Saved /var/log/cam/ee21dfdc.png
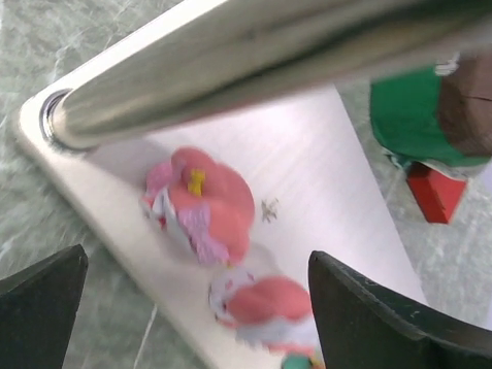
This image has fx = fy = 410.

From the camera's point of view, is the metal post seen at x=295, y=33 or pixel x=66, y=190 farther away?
Pixel x=66, y=190

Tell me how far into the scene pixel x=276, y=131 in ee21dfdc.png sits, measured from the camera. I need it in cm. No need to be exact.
~27 cm

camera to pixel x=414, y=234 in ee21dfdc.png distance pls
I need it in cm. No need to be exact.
~52 cm

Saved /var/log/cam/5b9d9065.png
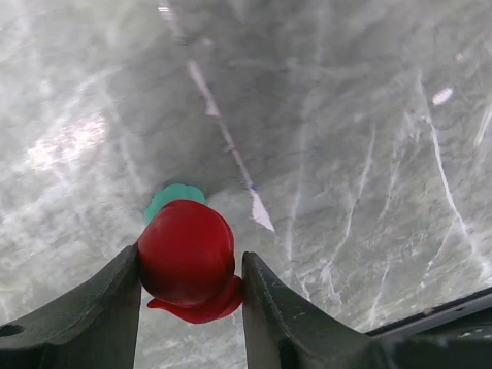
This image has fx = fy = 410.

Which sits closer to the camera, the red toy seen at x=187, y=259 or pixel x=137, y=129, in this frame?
The red toy seen at x=187, y=259

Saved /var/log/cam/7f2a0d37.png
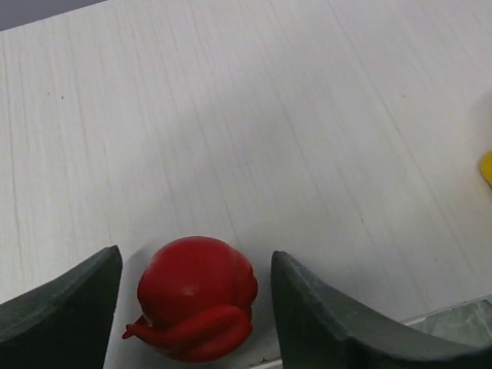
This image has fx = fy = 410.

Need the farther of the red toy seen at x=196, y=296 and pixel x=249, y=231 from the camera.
Pixel x=249, y=231

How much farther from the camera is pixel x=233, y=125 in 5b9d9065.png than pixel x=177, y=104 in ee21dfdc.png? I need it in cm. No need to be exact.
6 cm

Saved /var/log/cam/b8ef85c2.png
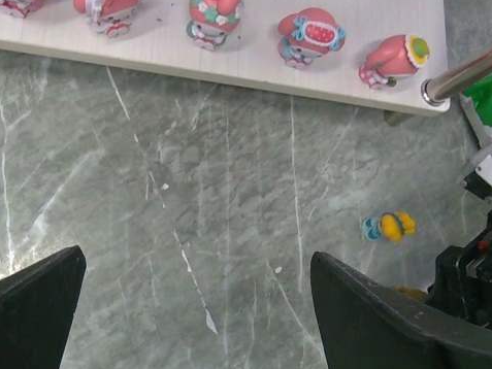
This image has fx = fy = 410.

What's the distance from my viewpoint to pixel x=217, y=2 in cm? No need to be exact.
~32 cm

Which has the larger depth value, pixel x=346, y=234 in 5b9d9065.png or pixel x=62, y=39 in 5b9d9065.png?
Pixel x=346, y=234 in 5b9d9065.png

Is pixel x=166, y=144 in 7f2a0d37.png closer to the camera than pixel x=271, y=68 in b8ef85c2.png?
Yes

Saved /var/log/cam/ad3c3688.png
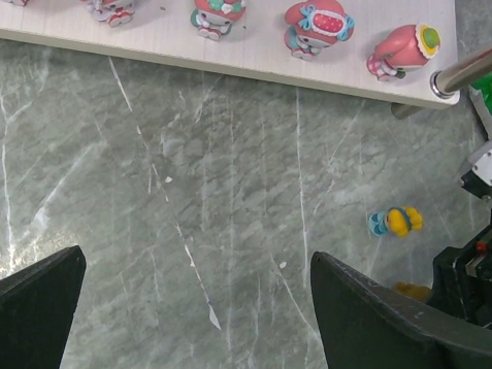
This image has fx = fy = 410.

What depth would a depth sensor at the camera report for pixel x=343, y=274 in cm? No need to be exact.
~12 cm

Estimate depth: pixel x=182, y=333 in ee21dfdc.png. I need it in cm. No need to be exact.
~23 cm

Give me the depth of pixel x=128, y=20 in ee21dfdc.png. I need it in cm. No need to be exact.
~27 cm

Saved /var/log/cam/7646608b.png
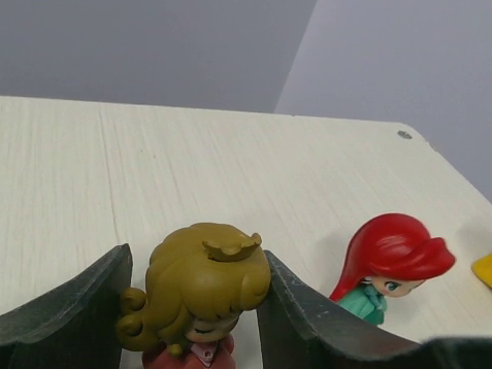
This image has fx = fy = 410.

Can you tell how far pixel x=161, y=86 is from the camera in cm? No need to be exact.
~57 cm

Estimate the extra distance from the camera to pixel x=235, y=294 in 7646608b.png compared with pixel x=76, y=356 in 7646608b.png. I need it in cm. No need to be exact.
~2 cm

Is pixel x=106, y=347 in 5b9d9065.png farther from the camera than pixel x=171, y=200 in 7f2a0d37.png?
No

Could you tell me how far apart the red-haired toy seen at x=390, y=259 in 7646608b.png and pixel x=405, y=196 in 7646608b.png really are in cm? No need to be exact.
~13 cm

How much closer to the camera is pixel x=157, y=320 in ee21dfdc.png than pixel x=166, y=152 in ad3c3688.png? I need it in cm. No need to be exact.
12 cm

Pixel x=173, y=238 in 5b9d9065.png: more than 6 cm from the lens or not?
Yes

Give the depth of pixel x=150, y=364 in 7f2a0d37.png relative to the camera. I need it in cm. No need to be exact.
~14 cm

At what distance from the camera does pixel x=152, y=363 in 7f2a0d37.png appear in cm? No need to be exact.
~14 cm

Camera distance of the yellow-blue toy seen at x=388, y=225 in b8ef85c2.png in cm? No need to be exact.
~42 cm

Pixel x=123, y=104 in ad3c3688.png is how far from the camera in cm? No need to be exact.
~39 cm

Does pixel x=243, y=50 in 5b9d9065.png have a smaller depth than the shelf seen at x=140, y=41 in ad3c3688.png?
Yes

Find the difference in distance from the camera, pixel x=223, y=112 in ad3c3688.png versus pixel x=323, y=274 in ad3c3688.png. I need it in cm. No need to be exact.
~29 cm

